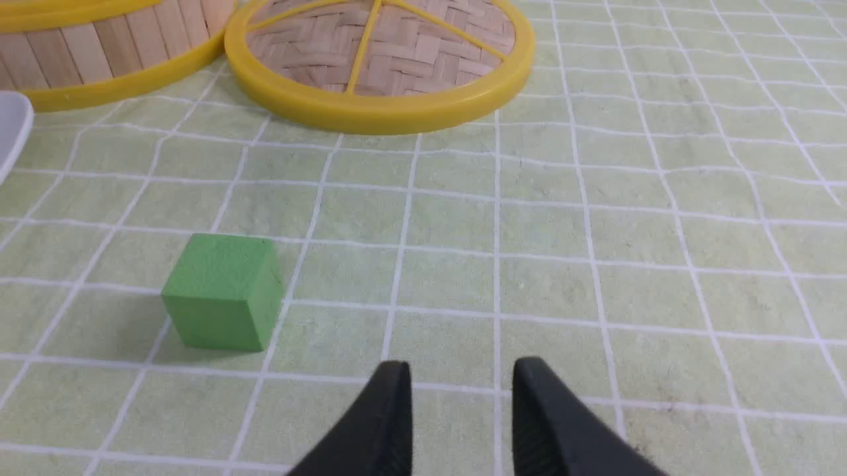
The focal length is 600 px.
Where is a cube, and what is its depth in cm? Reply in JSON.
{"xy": [222, 291], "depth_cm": 23.3}
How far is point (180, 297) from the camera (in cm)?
23.1
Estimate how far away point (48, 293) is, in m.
0.274
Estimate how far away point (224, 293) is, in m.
0.232
